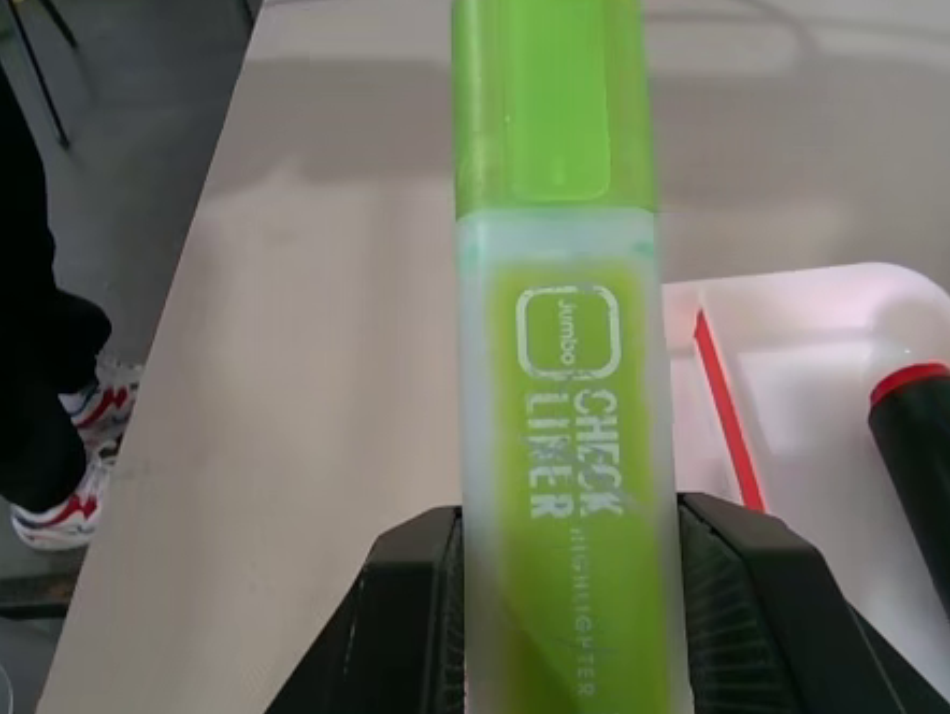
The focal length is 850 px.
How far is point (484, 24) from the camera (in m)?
0.099
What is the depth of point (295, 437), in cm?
18.4
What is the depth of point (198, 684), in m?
0.152
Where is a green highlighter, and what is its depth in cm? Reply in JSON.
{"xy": [572, 545], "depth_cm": 8.8}
